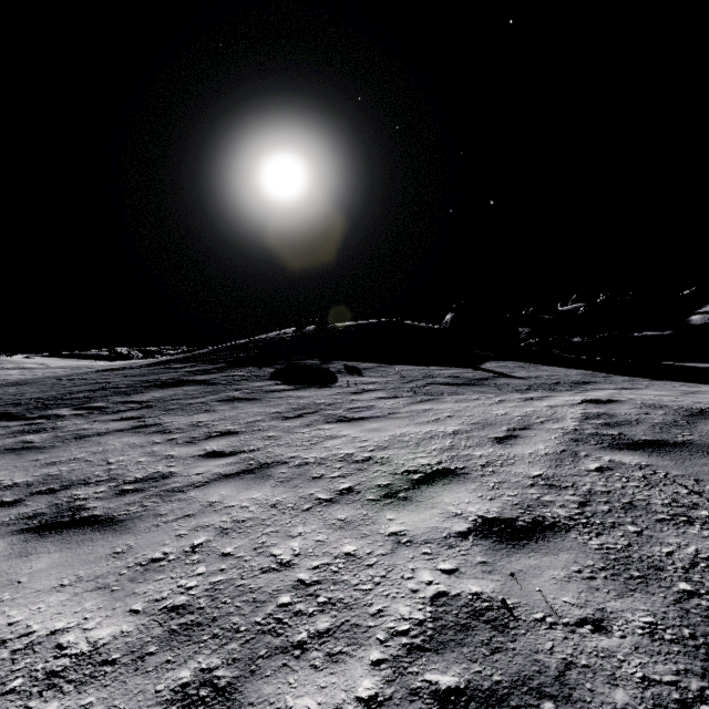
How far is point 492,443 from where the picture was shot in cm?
413

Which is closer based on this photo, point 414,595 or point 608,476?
point 414,595

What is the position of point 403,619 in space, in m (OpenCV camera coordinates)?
(0.24, 1.31, 1.75)

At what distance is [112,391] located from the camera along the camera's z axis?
11.3 metres

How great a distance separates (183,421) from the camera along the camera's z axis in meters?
7.32

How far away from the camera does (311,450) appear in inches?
189

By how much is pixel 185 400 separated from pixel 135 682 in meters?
8.66

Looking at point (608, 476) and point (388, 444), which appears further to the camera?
point (388, 444)

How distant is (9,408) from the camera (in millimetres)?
9773

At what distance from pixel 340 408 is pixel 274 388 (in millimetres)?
3498

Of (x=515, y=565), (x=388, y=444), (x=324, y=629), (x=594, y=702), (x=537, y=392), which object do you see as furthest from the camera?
(x=537, y=392)

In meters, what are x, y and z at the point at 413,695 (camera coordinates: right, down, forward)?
(0.23, 1.34, 1.40)

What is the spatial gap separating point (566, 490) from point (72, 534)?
4281mm

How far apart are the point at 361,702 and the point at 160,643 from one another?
1103 millimetres

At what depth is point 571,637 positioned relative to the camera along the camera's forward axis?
5.24 ft

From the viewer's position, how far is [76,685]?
1610mm

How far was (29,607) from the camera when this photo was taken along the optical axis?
2.20 metres

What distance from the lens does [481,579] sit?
1.98 metres

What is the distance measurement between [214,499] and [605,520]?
334 cm

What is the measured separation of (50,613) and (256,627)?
1.37 metres

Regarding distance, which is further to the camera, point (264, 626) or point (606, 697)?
point (264, 626)

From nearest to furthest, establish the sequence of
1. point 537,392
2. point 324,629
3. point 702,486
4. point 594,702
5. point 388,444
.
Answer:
point 594,702 < point 324,629 < point 702,486 < point 388,444 < point 537,392

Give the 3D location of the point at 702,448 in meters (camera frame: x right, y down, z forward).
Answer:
(3.46, 0.93, 3.53)
